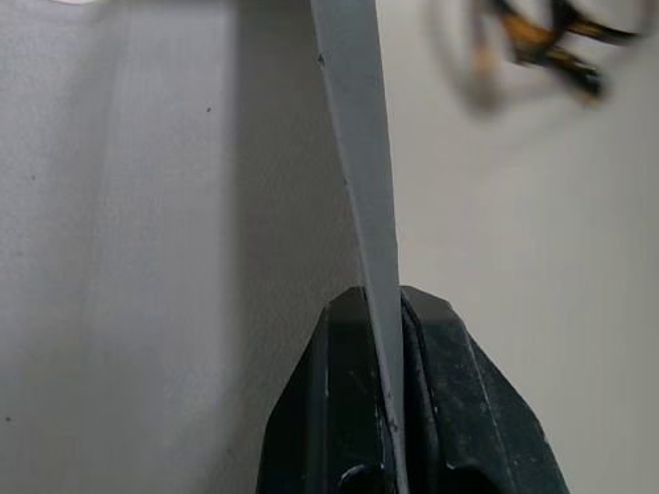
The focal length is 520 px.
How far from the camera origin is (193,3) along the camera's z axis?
0.439ft

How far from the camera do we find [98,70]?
12.7 cm

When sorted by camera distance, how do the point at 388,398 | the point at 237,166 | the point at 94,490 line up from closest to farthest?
1. the point at 388,398
2. the point at 94,490
3. the point at 237,166

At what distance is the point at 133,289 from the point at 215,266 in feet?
0.055

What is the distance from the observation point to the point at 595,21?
0.458ft

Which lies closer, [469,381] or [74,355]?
[469,381]

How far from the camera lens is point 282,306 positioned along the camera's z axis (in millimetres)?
101

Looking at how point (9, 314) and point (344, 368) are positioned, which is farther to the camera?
point (9, 314)

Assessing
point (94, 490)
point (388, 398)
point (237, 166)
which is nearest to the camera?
point (388, 398)

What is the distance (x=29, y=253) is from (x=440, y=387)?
89 millimetres

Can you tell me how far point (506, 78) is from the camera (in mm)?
135

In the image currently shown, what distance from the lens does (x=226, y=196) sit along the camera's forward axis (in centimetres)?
11.2

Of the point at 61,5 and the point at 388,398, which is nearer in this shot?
the point at 388,398

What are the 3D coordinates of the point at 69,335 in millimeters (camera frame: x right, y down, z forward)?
(-50, 17, 99)

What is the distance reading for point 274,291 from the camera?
4.05 inches

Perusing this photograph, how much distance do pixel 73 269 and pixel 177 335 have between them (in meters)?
0.027

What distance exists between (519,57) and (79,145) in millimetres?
112

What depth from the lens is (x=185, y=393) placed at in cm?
9.4

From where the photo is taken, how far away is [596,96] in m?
0.132

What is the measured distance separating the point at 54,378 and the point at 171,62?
78 millimetres

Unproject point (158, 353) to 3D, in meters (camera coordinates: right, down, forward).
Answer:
(-0.032, 0.020, 0.097)

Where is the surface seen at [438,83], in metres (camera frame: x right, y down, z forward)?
(0.028, -0.042, 0.135)
